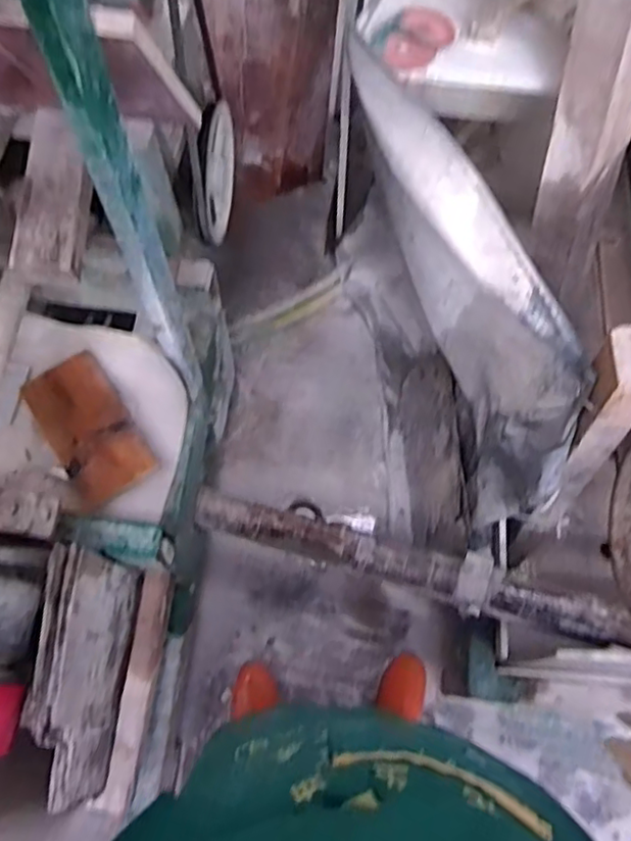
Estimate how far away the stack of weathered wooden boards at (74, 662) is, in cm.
81.4
